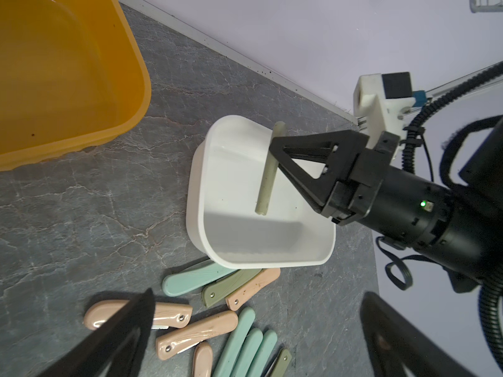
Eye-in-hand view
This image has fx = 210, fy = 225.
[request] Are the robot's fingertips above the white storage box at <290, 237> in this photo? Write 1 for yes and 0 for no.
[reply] 0.
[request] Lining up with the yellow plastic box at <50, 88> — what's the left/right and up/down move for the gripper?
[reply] Just 18.6cm left and 7.5cm up.
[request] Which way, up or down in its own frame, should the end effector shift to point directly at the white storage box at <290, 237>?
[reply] You'd move down.
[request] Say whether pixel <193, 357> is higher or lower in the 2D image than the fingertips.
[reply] In the 2D image, pixel <193, 357> appears lower than the fingertips.
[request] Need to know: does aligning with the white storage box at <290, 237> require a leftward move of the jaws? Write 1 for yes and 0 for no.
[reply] 0
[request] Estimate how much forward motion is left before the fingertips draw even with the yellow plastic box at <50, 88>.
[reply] Something like 15.1cm.
